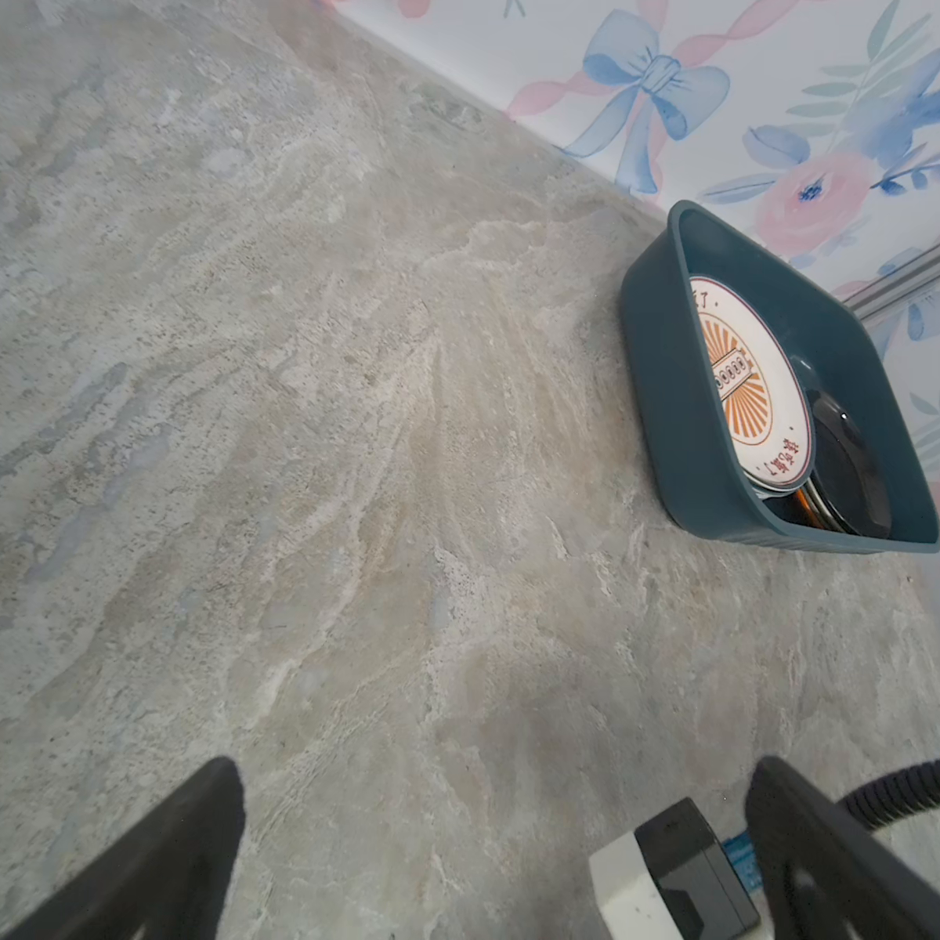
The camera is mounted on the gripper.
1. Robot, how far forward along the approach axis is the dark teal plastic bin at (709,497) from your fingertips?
About 23.2 cm
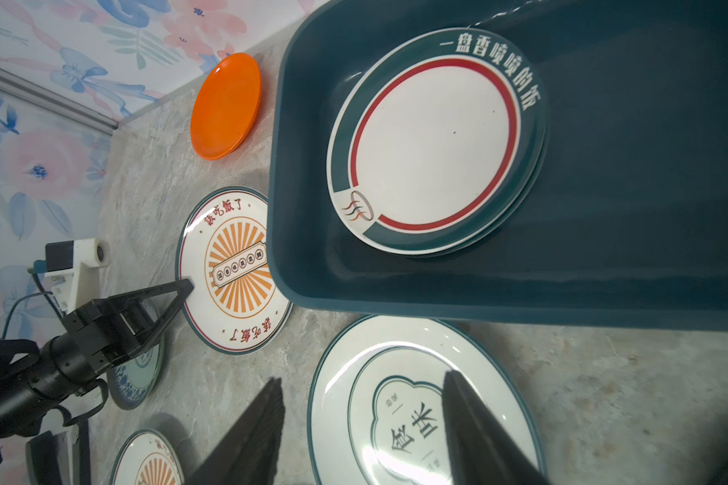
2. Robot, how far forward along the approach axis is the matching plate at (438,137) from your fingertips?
About 18.0 cm
